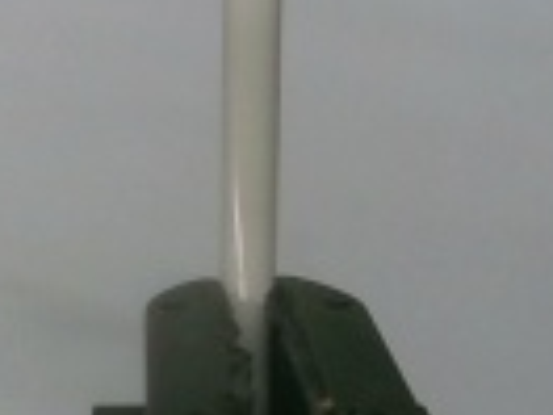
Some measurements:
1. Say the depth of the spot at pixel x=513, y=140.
Maybe 281 mm.
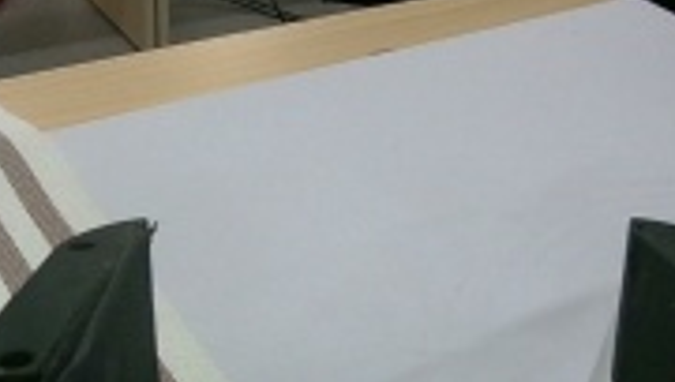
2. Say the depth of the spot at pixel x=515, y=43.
Maybe 528 mm.
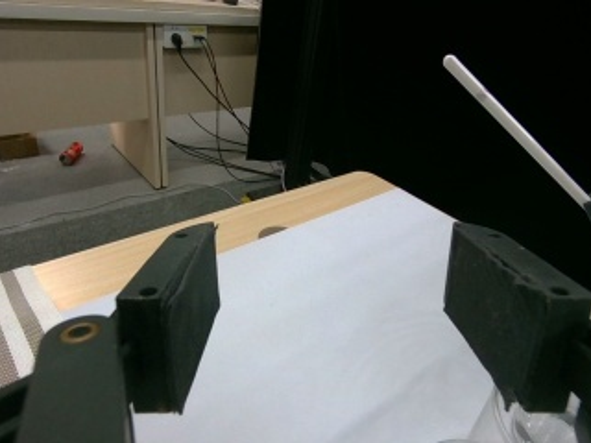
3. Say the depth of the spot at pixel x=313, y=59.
Maybe 1427 mm.
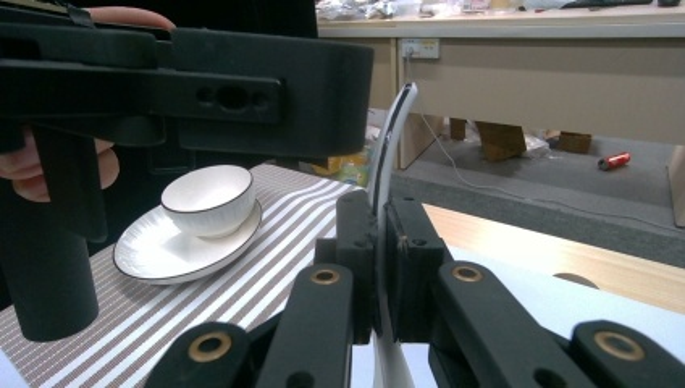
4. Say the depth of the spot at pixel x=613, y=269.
Maybe 385 mm.
